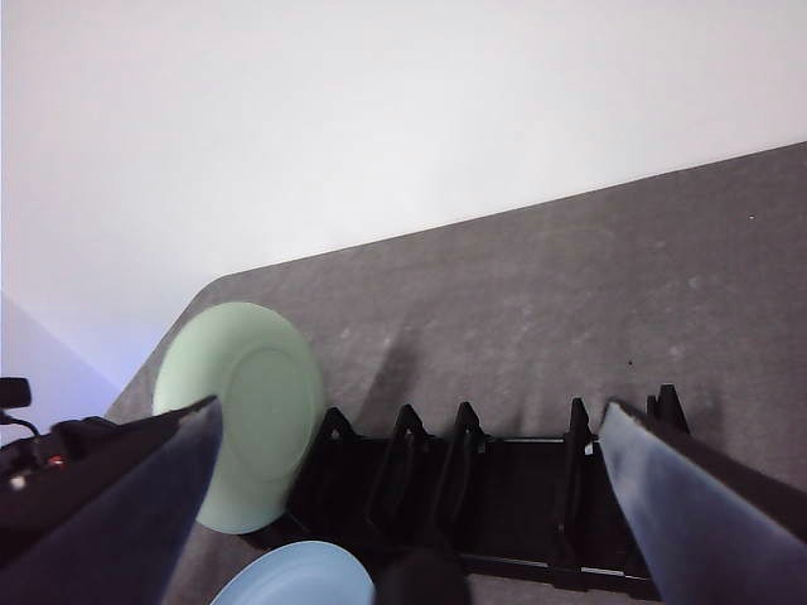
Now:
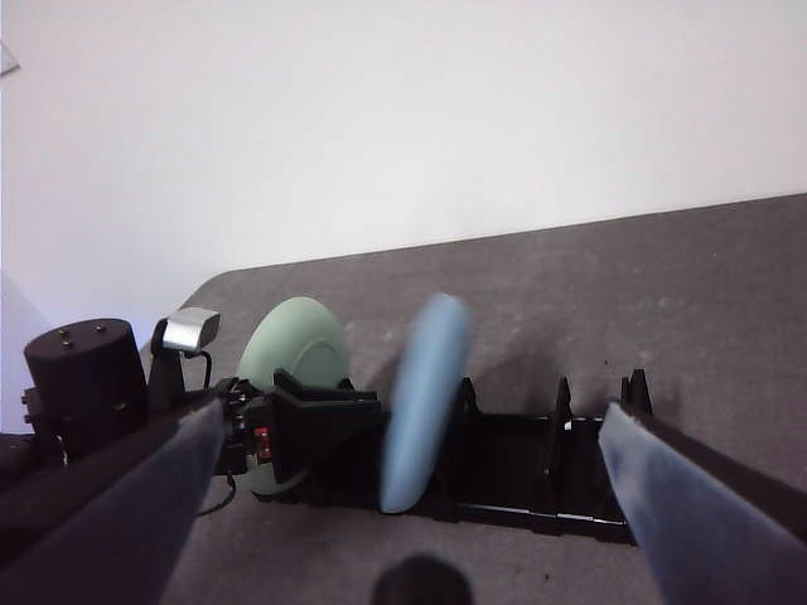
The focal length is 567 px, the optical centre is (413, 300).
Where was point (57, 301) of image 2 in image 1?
[63, 321]
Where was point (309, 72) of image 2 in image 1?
[267, 54]
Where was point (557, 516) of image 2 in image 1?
[581, 570]
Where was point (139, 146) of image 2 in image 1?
[107, 157]
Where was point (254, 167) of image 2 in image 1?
[228, 165]
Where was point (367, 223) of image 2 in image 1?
[357, 213]
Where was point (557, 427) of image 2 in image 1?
[572, 466]
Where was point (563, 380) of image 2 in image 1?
[575, 398]
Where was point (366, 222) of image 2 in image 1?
[356, 212]
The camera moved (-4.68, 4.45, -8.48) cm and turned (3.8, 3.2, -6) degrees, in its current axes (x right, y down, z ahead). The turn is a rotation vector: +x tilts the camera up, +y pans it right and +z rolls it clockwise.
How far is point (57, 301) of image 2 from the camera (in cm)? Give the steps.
In image 1: (63, 321)
Lens distortion: small
Corrected for the turn = (63, 321) rotated by (-3.8, -3.2, 6) degrees = (14, 320)
Parallax in x = 14 − 57 = -43 px
Pixels from centre = 14 − 413 = -399 px
Depth = (focal length × move right − pixels from centre × move ahead) / parallax = (567 × (-4.68) − (-399) × (-8.48)) / (-43) = (-2653.56 − 3383.52) / (-43) = -6037.08 / (-43) = 140.4 cm
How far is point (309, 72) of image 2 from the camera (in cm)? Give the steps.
In image 1: (267, 54)
Lens distortion: small
Corrected for the turn = (267, 54) rotated by (-3.8, -3.2, 6) degrees = (262, 79)
Parallax in x = 262 − 309 = -47 px
Pixels from centre = 262 − 413 = -151 px
Depth = (focal length × move right − pixels from centre × move ahead) / parallax = (567 × (-4.68) − (-151) × (-8.48)) / (-47) = (-2653.56 − 1280.48) / (-47) = -3934.04 / (-47) = 83.7 cm
